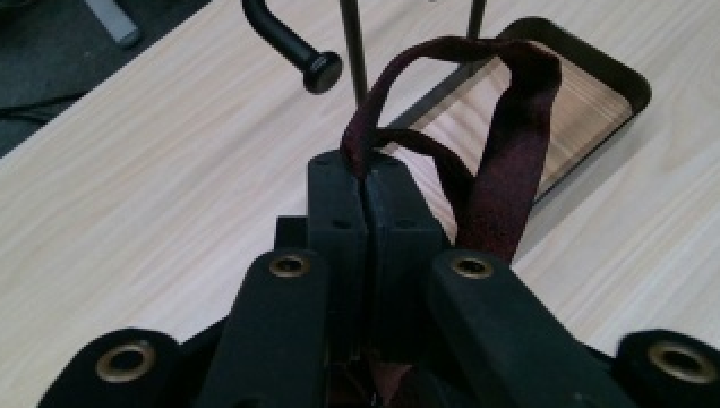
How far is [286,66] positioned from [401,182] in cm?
30.6

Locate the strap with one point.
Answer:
[510,141]

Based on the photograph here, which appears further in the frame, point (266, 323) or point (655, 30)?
point (655, 30)

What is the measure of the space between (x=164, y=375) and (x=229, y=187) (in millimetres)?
296

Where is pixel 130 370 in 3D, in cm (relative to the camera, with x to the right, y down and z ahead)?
(-2.8, 2.0, 5.8)

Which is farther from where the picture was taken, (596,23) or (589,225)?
(596,23)

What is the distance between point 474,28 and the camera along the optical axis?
0.995 feet

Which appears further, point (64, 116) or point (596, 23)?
point (64, 116)

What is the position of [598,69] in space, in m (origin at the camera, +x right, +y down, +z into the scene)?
(0.153, -0.087, 0.326)

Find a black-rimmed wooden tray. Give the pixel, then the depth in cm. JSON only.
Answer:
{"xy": [632, 91], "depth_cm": 31.5}

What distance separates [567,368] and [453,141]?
0.903 ft

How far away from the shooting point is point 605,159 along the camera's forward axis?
12.55 inches

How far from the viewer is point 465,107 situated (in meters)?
0.34

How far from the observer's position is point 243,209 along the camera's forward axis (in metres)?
0.34

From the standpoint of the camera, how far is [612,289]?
0.29m

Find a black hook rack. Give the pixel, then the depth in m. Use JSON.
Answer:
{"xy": [277, 35], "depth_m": 0.143}

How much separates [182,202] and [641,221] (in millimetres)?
295

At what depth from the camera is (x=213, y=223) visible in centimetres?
33.3

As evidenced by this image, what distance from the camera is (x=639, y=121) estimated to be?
12.90 inches

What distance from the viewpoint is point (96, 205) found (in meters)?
0.35
